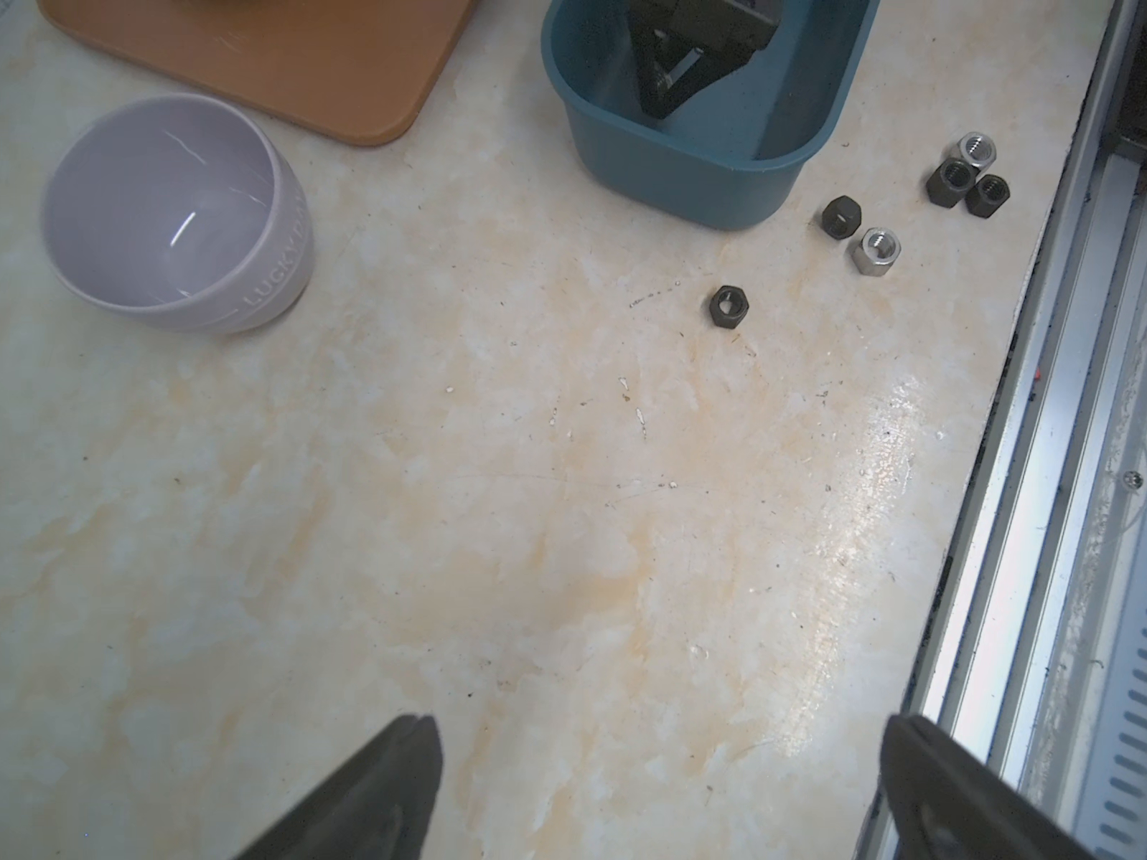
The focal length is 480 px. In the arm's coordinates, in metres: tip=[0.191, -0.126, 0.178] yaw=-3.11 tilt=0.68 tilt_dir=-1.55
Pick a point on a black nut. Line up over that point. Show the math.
Black nut: pixel (952, 181)
Going straight down, the gripper lands at: (644, 627)
Error right in the image ≈ 0.200 m
Error up in the image ≈ 0.258 m
Image right, in the arm's axes = (cos(yaw), sin(yaw)) = (cos(-3.11), sin(-3.11)) = (-1.000, -0.032)
Image up, in the arm's axes = (-sin(yaw), cos(yaw)) = (0.032, -1.000)
Move = error right · image right + error up · image up = 0.200 · (-1.000, -0.032) + 0.258 · (0.032, -1.000) = (-0.192, -0.264) m
New position = tip + move = (0.191, -0.126) + (-0.192, -0.264) = (-0.001, -0.390) m
Length of the move = √((-0.192)² + (-0.264)²) = 0.326 m
Lined up before the move (within 0.02 m)? 0.326 ≥ 0.02, so no
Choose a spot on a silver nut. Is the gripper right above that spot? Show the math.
Silver nut: pixel (876, 252)
Going straight down, the gripper lands at: (644, 627)
Error right in the image ≈ 0.146 m
Error up in the image ≈ 0.210 m
Image right, in the arm's axes = (cos(yaw), sin(yaw)) = (cos(-3.11), sin(-3.11)) = (-1.000, -0.032)
Image up, in the arm's axes = (-sin(yaw), cos(yaw)) = (0.032, -1.000)
Move = error right · image right + error up · image up = 0.146 · (-1.000, -0.032) + 0.210 · (0.032, -1.000) = (-0.139, -0.215) m
New position = tip + move = (0.191, -0.126) + (-0.139, -0.215) = (0.052, -0.341) m
Length of the move = √((-0.139)² + (-0.215)²) = 0.256 m
Lined up (within 0.02 m)? 0.256 ≥ 0.02, so no
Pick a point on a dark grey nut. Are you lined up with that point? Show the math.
Dark grey nut: pixel (727, 303)
Going straight down, the gripper lands at: (644, 627)
Error right in the image ≈ 0.052 m
Error up in the image ≈ 0.177 m
Image right, in the arm's axes = (cos(yaw), sin(yaw)) = (cos(-3.11), sin(-3.11)) = (-1.000, -0.032)
Image up, in the arm's axes = (-sin(yaw), cos(yaw)) = (0.032, -1.000)
Move = error right · image right + error up · image up = 0.052 · (-1.000, -0.032) + 0.177 · (0.032, -1.000) = (-0.046, -0.179) m
New position = tip + move = (0.191, -0.126) + (-0.046, -0.179) = (0.145, -0.305) m
Length of the move = √((-0.046)² + (-0.179)²) = 0.185 m
Lined up (within 0.02 m)? 0.185 ≥ 0.02, so no
